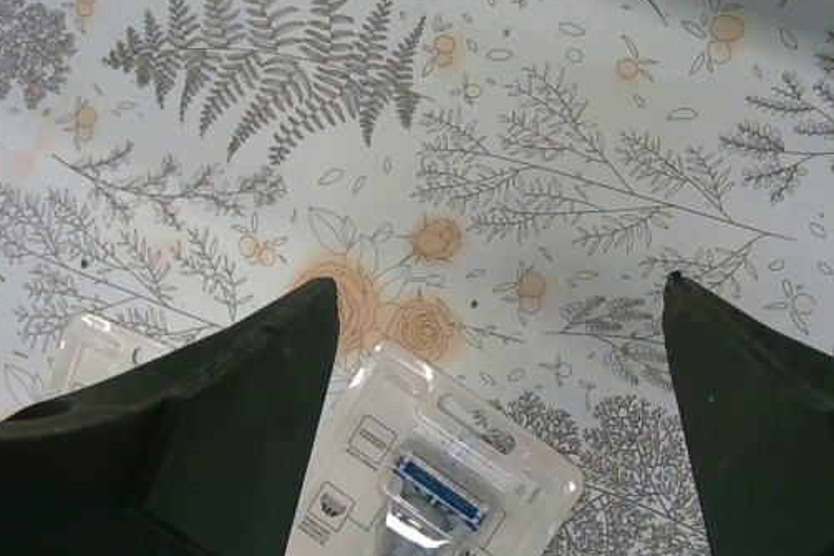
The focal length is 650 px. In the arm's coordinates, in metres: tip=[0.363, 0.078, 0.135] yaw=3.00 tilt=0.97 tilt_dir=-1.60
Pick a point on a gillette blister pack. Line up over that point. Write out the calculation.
Gillette blister pack: pixel (433, 500)
Spot straight below the gripper: (550, 281)
Offset right in the picture ≈ -0.046 m
Offset up in the picture ≈ -0.088 m
Picture right, in the arm's axes = (cos(yaw), sin(yaw)) = (cos(3.00), sin(3.00)) = (-0.990, 0.141)
Picture up, in the arm's axes = (-sin(yaw), cos(yaw)) = (-0.141, -0.990)
Move = offset right × picture right + offset up × picture up = -0.046 × (-0.990, 0.141) + (-0.088) × (-0.141, -0.990) = (0.058, 0.081) m
Goal = tip + move = (0.363, 0.078) + (0.058, 0.081) = (0.421, 0.159) m
Distance to move = √(0.058² + 0.081²) = 0.100 m
Lined up before moving (within 0.02 m)? 0.100 ≥ 0.02, so no
